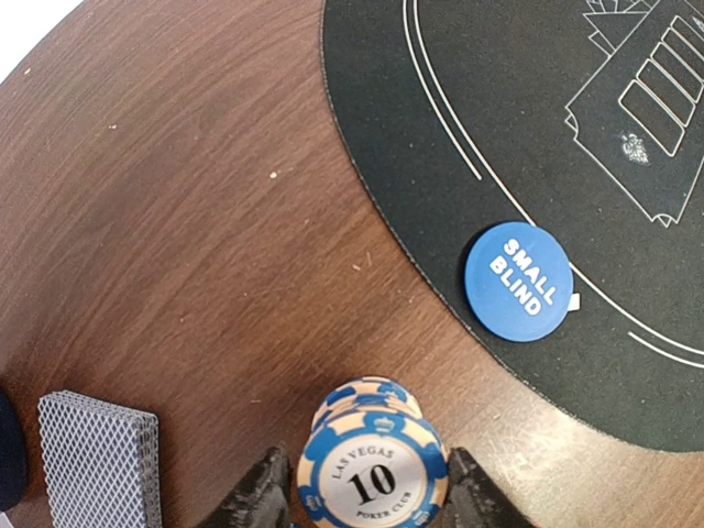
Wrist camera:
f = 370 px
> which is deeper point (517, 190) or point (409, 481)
point (517, 190)
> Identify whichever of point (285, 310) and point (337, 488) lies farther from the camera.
point (285, 310)
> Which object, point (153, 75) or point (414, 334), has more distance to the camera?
point (153, 75)
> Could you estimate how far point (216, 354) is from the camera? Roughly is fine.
about 14 centimeters
